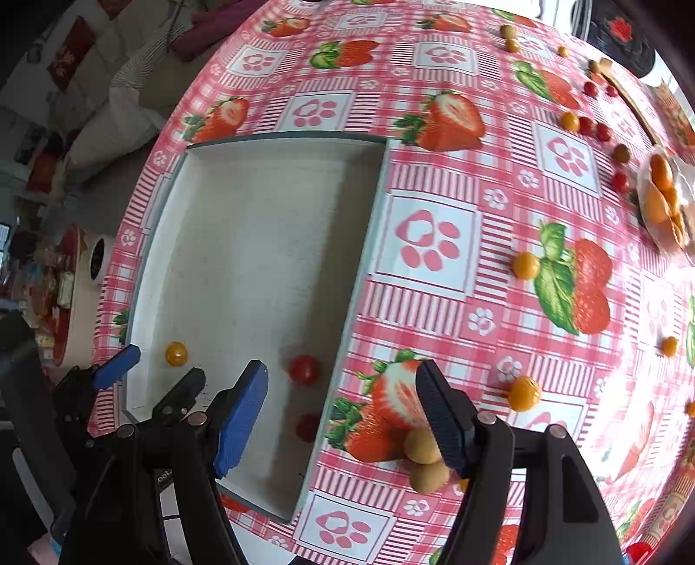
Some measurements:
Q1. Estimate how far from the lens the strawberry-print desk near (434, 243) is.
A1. Roughly 17.6 cm from the viewpoint.

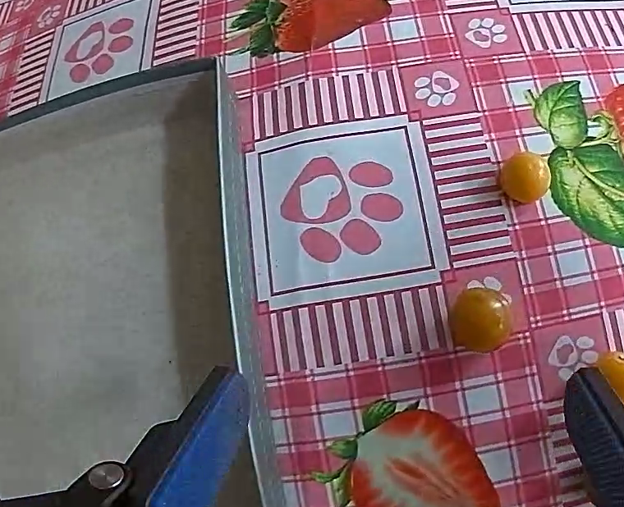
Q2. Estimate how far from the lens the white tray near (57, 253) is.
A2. Roughly 21.8 cm from the viewpoint.

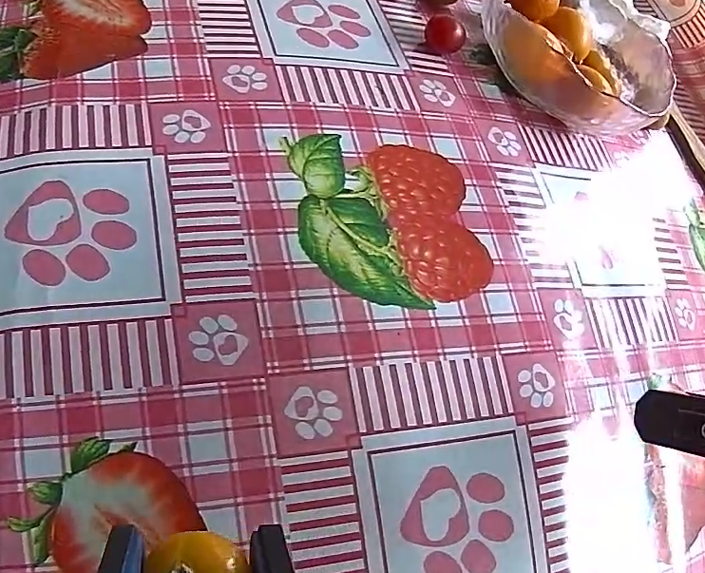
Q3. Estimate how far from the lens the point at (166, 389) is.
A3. Roughly 18.0 cm from the viewpoint.

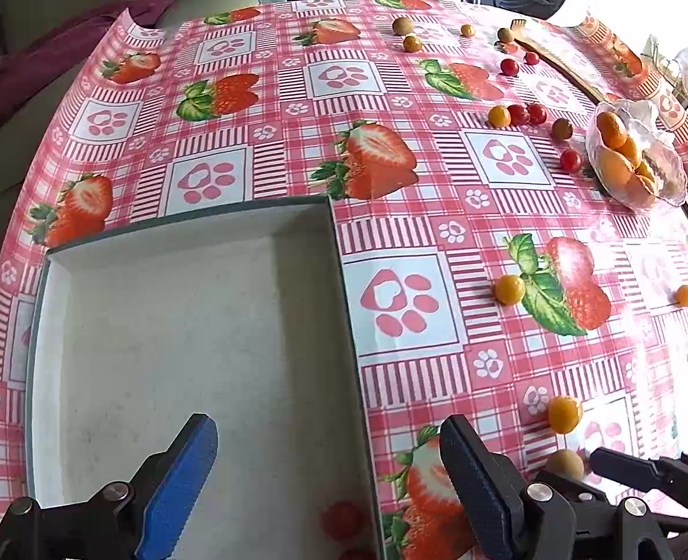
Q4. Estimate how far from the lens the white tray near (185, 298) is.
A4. Roughly 21.4 cm from the viewpoint.

